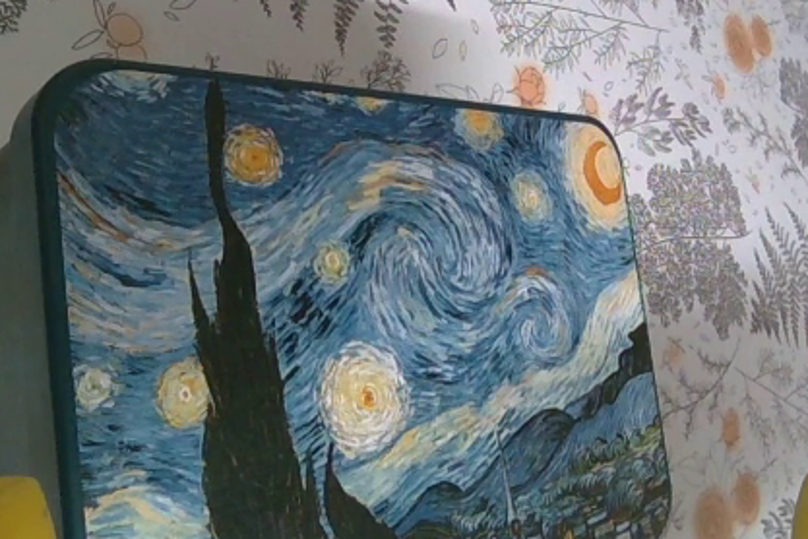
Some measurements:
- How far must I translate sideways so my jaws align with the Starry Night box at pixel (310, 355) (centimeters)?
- 2.2 cm to the left.
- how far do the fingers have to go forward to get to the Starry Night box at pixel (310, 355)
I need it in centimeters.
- About 5.6 cm.
